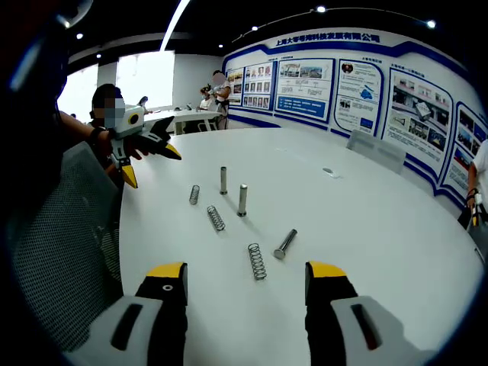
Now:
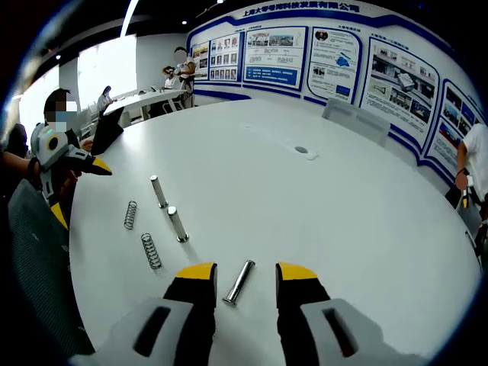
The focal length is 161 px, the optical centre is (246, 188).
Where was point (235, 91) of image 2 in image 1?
[267, 119]
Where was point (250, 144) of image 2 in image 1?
[287, 162]
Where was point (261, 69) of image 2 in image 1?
[292, 99]
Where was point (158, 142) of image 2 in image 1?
[209, 151]
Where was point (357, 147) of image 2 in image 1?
[374, 173]
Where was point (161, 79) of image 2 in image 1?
[197, 99]
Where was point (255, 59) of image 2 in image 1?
[287, 89]
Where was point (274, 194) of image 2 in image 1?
[308, 196]
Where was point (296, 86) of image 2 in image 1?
[324, 118]
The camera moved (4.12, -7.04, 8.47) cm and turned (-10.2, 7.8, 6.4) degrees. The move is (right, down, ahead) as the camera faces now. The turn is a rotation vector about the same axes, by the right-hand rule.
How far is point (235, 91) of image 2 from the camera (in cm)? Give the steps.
Same point in image 1: (267, 119)
Lens distortion: too large to triangulate
Estimated depth ≈ 267.5 cm
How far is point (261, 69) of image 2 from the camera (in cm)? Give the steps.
Same point in image 1: (292, 99)
Lens distortion: too large to triangulate
Estimated depth ≈ 204.5 cm
